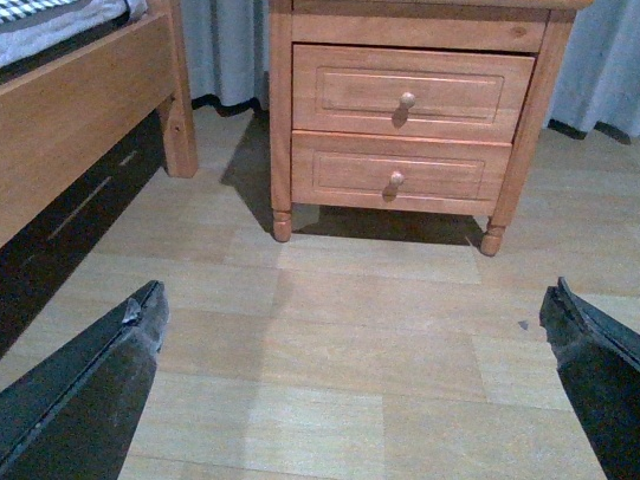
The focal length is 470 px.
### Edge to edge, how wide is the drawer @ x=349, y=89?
Approximately 13.1 cm

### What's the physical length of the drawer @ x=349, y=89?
Approximately 35.4 cm

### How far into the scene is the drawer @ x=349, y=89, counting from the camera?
Approximately 73.7 cm

